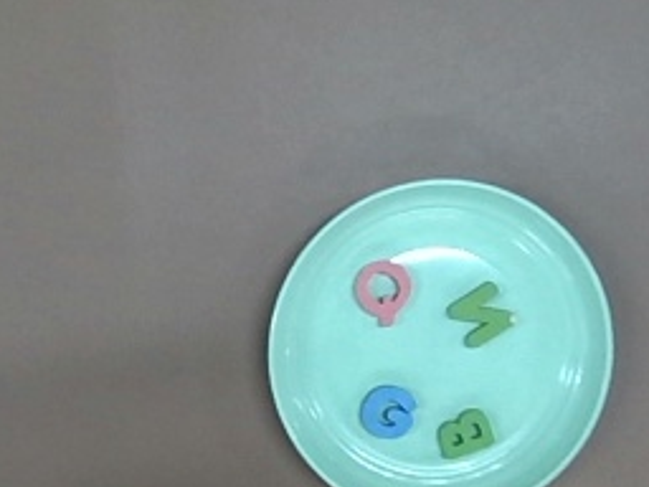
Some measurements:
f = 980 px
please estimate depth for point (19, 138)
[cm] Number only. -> 56.3
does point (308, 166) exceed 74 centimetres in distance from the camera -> No
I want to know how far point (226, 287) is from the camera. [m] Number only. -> 0.570
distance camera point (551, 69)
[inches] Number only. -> 22.5
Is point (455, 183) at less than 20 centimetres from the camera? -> No
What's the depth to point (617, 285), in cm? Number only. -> 57.7
